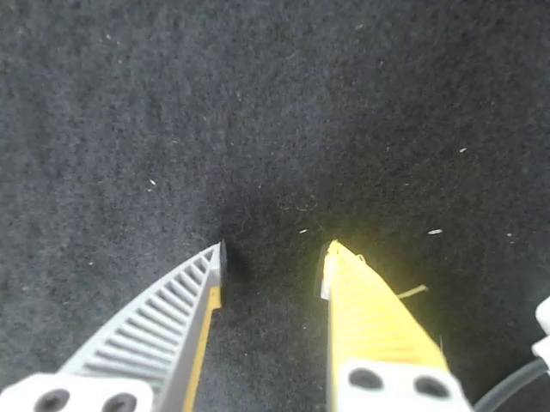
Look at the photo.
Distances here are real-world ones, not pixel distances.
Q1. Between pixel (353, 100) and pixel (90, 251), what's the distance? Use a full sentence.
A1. The actual distance between pixel (353, 100) and pixel (90, 251) is close to 8.8 cm.

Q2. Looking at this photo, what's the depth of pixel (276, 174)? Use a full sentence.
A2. From the viewpoint of this photo, pixel (276, 174) is 11.2 cm away.

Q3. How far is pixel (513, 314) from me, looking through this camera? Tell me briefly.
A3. The distance from the camera to pixel (513, 314) is 12.3 cm.

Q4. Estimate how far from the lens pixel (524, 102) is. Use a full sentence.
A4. The distance between the camera and pixel (524, 102) comes out to 10.9 cm.

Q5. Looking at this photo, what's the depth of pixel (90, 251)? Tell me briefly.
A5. Looking through the camera, pixel (90, 251) is about 11.6 cm away.

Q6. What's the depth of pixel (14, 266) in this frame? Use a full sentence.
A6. As far as I can tell, pixel (14, 266) is 11.6 cm from the camera.

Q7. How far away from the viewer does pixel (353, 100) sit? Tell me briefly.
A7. Pixel (353, 100) lies at roughly 10.8 cm from the camera.

